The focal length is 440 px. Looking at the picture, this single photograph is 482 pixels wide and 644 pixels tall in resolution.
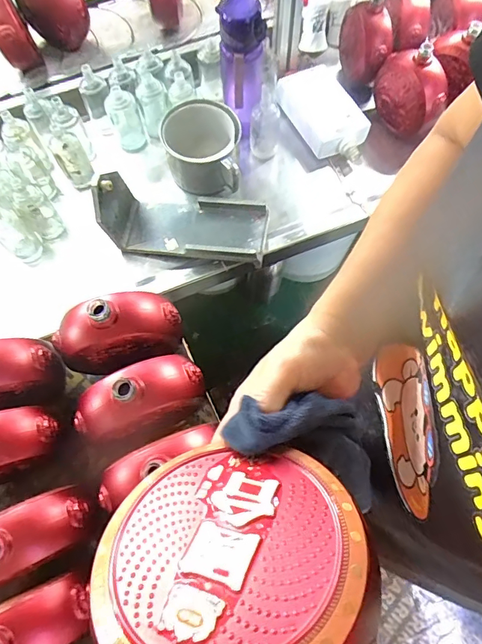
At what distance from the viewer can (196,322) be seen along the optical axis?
1.264 m

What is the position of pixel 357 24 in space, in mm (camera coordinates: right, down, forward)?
(205, -524, 767)

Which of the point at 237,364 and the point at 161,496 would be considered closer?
the point at 161,496

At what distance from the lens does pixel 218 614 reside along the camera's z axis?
18.2 cm

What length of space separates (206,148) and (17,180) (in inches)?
13.05

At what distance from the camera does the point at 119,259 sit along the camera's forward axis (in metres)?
0.759

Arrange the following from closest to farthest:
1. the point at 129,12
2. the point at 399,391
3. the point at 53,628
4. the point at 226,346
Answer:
1. the point at 399,391
2. the point at 53,628
3. the point at 129,12
4. the point at 226,346

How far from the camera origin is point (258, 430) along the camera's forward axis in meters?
0.240

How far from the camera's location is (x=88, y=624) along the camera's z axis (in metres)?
0.402

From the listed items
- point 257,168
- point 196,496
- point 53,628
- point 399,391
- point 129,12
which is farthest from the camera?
point 129,12

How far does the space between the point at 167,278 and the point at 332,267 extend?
0.830 m

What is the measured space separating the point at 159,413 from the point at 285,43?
740 millimetres

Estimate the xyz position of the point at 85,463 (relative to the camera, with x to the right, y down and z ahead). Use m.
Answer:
(-0.198, 0.180, 0.554)

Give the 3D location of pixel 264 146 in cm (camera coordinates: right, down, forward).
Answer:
(4.3, -32.5, 80.8)

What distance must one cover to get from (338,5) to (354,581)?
3.403ft

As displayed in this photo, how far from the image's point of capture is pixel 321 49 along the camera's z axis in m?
0.915

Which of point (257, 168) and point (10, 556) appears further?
point (257, 168)

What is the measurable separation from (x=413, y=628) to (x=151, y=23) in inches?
60.14

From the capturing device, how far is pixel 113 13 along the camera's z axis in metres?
0.930

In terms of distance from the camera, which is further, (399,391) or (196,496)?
(399,391)

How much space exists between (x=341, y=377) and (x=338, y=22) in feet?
2.997

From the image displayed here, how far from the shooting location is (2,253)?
0.797 meters

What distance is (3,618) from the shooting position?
376 millimetres
